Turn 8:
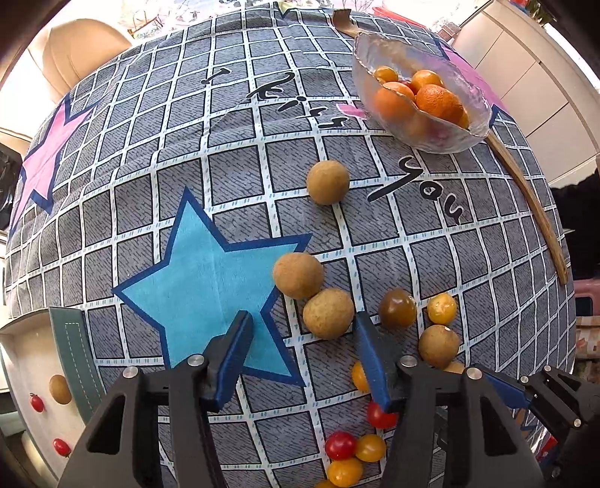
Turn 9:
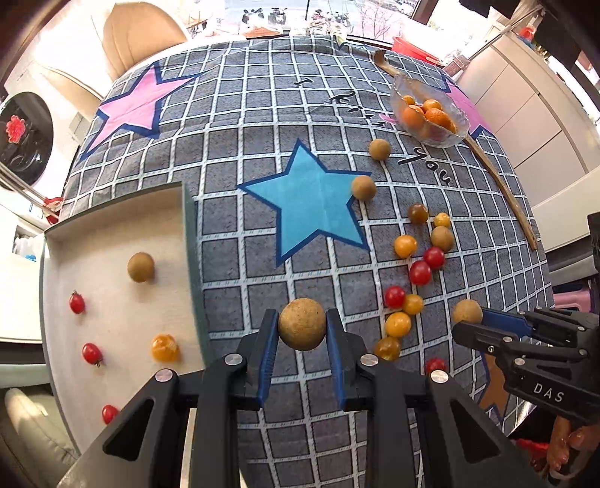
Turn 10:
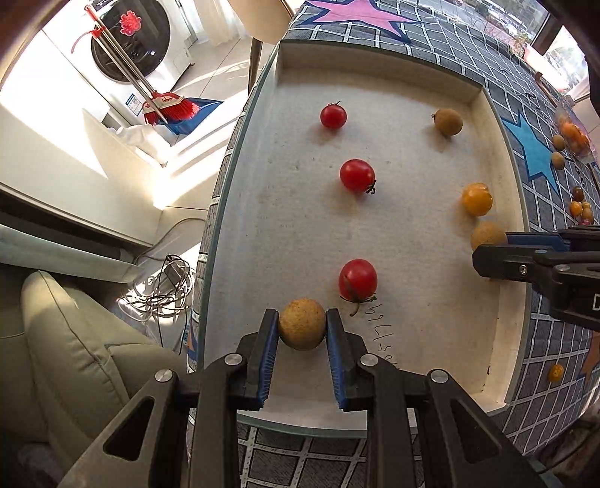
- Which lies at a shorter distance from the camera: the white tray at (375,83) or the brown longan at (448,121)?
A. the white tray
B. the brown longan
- B.
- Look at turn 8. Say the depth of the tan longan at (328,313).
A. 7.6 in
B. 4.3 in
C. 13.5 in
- B.
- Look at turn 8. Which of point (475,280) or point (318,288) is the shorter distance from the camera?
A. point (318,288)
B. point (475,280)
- A.
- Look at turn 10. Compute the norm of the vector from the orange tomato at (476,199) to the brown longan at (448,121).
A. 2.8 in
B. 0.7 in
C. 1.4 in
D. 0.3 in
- A.
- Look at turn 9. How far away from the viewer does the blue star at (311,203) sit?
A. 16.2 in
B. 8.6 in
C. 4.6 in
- B.
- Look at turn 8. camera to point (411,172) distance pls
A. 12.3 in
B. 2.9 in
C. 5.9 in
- C.
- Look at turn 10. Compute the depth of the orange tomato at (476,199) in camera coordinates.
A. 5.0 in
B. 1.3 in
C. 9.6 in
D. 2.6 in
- A.
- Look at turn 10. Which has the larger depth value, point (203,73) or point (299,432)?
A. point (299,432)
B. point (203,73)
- B.
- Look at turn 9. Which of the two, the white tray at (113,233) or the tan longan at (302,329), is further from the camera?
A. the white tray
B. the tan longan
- A.
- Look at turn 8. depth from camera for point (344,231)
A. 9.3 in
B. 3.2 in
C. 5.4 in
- C.
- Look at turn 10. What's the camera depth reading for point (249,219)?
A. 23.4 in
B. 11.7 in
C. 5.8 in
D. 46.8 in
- C.
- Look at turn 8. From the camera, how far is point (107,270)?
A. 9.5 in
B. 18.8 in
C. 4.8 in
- C.
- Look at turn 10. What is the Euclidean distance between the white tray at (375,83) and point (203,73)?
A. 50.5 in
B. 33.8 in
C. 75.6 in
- A.
